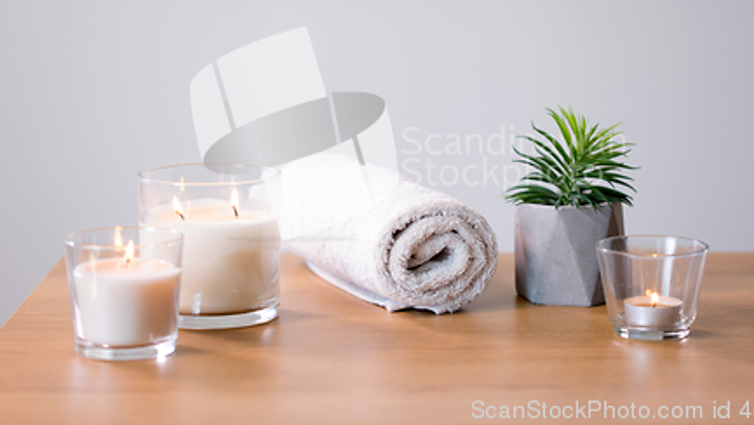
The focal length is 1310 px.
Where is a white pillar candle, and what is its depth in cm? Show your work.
Pixel: (223, 256)
Edge pixels: (178, 204), (265, 303)
Size in the image = sqrt((265 - 178)^2 + (303 - 204)^2) = 132 px
True size: about 9.5 cm
Depth = focal length * true size / size in the image = 1310 * 9.5 / 132 = 94.3 cm
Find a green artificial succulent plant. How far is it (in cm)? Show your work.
Pixel: (573, 166)
Edge pixels: (507, 190), (636, 168)
Size in the image = sqrt((636 - 507)^2 + (190 - 168)^2) = 131 px
True size: about 10.2 cm
Depth = focal length * true size / size in the image = 1310 * 10.2 / 131 = 102.0 cm
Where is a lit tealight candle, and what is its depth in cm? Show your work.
Pixel: (652, 310)
Edge pixels: (626, 310), (679, 310)
Size in the image = 679 - 626 = 53 px
True size: about 3.8 cm
Depth = focal length * true size / size in the image = 1310 * 3.8 / 53 = 93.9 cm
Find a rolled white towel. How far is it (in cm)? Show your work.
Pixel: (385, 236)
Edge pixels: (284, 192), (490, 277)
Size in the image = sqrt((490 - 284)^2 + (277 - 192)^2) = 223 px
True size: about 16.8 cm
Depth = focal length * true size / size in the image = 1310 * 16.8 / 223 = 98.7 cm
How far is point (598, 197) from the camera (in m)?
1.004
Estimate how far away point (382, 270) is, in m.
0.963
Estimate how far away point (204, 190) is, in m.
0.960
